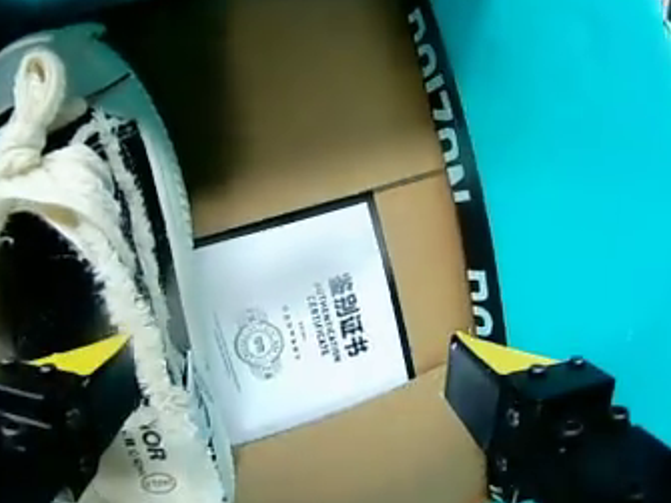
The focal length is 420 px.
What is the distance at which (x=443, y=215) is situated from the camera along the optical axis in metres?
0.244

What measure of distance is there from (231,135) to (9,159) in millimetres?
120

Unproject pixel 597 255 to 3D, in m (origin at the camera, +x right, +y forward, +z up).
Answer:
(0.115, 0.159, -0.006)

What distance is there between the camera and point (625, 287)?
0.148 metres

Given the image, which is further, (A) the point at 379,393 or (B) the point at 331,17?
(A) the point at 379,393

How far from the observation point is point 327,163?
22.3cm

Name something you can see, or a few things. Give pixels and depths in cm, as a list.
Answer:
- white card (297, 317): 22.4 cm
- shoebox (535, 117): 17.0 cm

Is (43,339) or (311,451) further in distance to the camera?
(311,451)

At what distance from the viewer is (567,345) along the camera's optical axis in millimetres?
186

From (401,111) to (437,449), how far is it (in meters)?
0.215

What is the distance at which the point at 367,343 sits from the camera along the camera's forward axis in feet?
0.775

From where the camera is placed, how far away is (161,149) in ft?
0.548

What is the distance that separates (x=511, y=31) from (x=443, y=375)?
0.196m

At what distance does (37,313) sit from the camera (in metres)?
0.123

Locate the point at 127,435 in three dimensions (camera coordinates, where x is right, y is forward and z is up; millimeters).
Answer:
(-96, 171, -92)

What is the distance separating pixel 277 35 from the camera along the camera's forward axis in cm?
21.0

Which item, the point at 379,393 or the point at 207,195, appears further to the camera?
the point at 379,393

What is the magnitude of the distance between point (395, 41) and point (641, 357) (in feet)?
0.712
